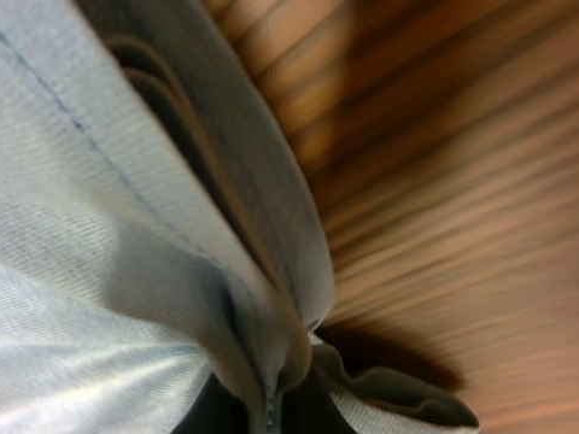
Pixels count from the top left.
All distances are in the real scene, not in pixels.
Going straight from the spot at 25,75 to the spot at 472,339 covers 0.106 m.
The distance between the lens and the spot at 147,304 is 0.082 m.
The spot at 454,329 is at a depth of 0.093 m.
